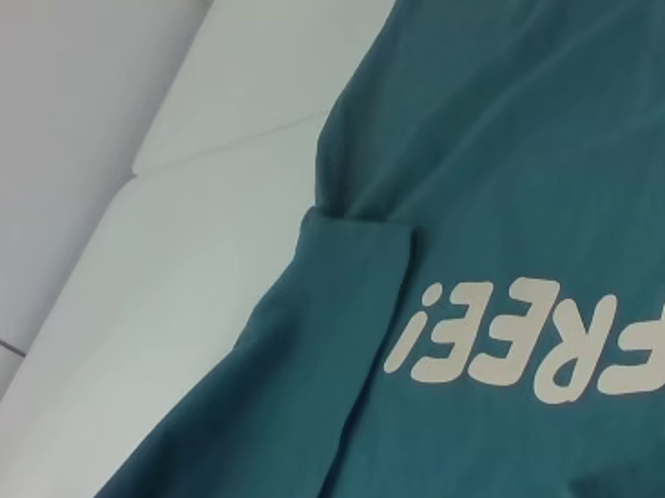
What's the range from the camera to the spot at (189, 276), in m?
Somewhere near 0.819 m.
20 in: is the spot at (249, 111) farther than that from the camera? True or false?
True.
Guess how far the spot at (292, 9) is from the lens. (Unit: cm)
That's 95.4 cm.
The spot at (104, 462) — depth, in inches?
Around 29.6 in.
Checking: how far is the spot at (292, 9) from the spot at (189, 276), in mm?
270 mm
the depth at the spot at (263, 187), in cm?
Its depth is about 80.4 cm.
